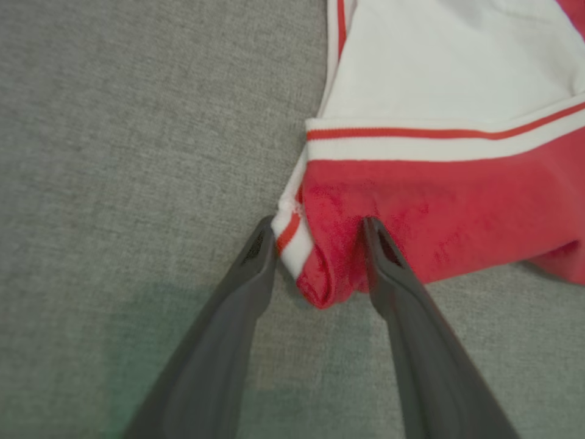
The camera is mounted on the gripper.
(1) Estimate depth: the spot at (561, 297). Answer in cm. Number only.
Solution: 13.2
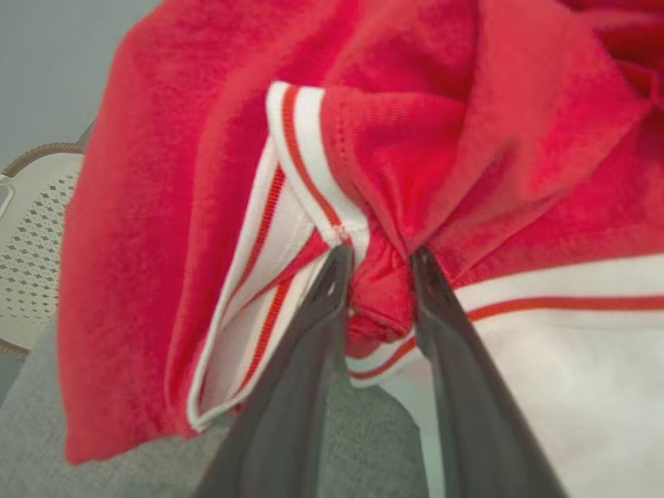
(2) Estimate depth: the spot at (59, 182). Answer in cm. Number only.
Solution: 49.9
